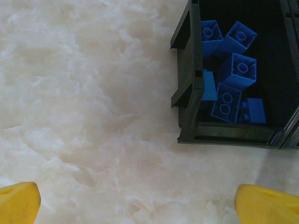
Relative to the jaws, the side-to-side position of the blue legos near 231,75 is 11 cm to the right.
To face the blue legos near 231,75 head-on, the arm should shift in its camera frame up.
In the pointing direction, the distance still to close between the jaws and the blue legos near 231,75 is 16 cm.
